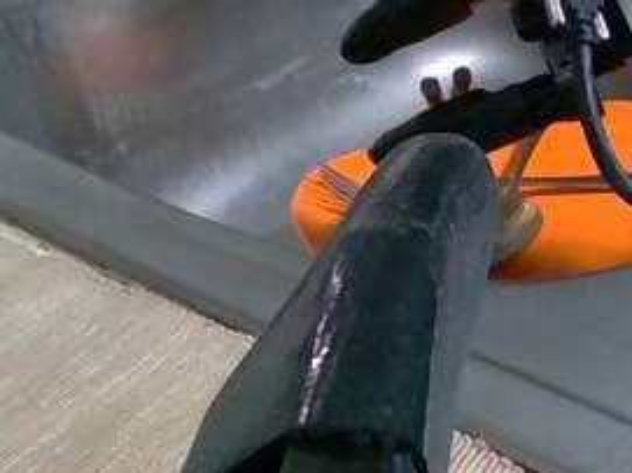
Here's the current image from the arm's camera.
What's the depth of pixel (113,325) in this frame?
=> About 24.7 cm
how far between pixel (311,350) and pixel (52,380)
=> About 17.6 cm
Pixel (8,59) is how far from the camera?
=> About 43.3 cm
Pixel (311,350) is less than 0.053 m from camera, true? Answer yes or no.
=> No
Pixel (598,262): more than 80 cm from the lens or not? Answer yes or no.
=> No
